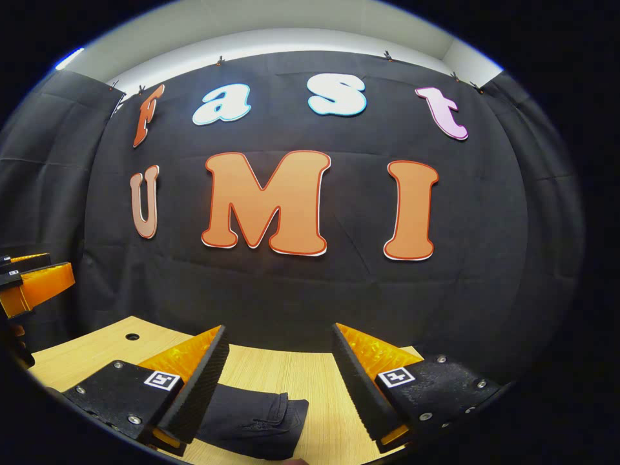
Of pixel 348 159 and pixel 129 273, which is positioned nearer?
pixel 348 159

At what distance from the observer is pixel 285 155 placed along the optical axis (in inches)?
20.82

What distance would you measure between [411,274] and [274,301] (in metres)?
0.39

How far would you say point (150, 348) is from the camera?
418 millimetres

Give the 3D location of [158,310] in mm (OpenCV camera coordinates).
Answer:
(-572, 346, 590)

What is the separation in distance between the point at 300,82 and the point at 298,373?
40.27 inches

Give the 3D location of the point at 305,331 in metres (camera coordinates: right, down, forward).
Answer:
(-0.004, 0.333, 0.555)

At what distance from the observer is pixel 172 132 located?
55.7cm

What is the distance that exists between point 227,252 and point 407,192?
53.1 cm

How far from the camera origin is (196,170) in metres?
0.55

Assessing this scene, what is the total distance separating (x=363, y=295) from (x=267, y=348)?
0.36 metres

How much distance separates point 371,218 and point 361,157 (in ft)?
0.62

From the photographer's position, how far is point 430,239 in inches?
20.32

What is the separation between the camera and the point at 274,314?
552mm

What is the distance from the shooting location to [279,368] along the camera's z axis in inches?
18.54

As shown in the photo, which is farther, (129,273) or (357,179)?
(129,273)

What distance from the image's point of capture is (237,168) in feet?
1.75

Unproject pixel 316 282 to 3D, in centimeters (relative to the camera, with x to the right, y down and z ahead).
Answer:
(2.1, 15.0, 53.7)

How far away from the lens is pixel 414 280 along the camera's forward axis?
0.53 metres

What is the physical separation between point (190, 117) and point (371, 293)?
893 millimetres
